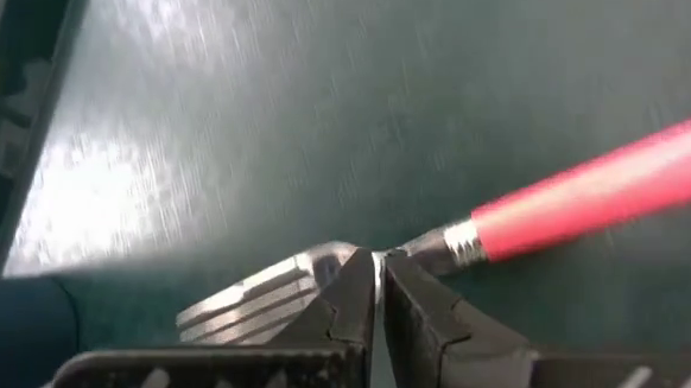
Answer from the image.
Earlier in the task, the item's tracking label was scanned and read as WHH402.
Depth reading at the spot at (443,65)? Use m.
0.126 m.

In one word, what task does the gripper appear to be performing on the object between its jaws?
Grasping

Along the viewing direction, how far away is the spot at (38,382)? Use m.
0.152 m.

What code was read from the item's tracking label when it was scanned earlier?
The code read from the tracking label was WHH402.

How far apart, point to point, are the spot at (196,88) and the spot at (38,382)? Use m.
0.136 m.

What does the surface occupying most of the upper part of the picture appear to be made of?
It appears to be made of brushed metal.

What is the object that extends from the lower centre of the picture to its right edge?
A fork with a red handle

